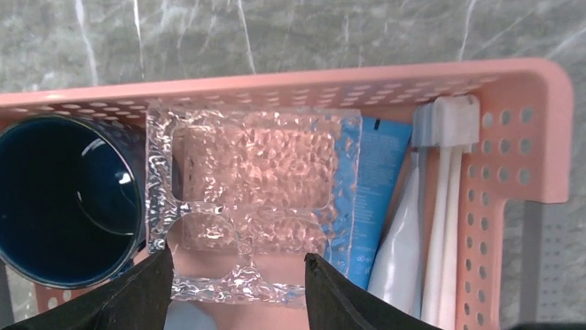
Input: so is the basket @ [524, 177] left of the tool tip or what
1) No 2) Yes
Output: 1
